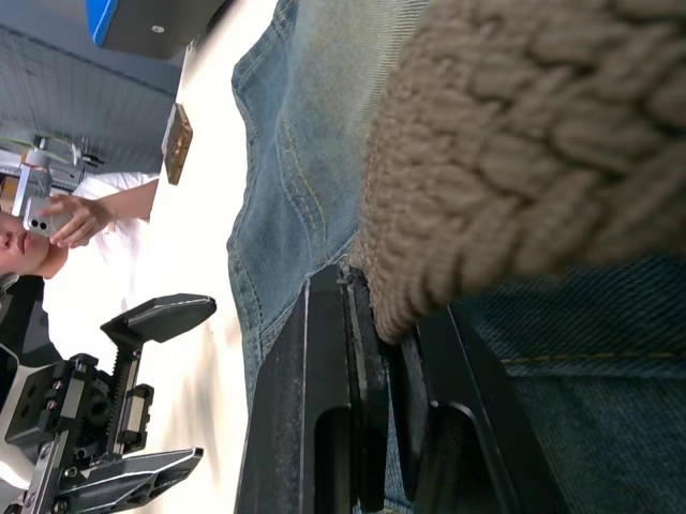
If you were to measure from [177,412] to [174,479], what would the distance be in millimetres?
191

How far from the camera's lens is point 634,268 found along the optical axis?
8.1cm

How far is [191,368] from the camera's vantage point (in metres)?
0.353

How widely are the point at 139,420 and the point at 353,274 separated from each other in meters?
0.204

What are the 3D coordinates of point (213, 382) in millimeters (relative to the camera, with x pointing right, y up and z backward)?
(-91, -92, -297)

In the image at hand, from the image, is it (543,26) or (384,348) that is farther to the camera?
(384,348)

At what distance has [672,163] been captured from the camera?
0.043 m

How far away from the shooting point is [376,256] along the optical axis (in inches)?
2.82

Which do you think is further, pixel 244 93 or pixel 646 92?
pixel 244 93

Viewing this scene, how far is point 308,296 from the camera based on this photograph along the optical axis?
7.3 cm

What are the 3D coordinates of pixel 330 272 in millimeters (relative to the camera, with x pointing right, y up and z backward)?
(-2, -4, -83)

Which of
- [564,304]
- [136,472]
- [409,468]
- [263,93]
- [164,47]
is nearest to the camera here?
[409,468]

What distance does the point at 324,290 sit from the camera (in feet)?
0.244

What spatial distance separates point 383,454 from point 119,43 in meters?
0.573

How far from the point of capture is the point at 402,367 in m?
0.069

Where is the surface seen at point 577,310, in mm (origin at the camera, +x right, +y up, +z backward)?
(50, -12, -88)

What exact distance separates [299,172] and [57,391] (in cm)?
16.0

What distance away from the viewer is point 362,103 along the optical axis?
0.580ft

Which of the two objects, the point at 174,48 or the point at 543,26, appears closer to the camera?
the point at 543,26

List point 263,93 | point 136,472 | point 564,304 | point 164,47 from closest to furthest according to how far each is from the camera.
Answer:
point 564,304, point 136,472, point 263,93, point 164,47

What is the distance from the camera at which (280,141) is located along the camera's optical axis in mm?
229

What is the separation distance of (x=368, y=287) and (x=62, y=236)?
3.269 ft

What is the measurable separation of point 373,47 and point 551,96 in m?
0.146
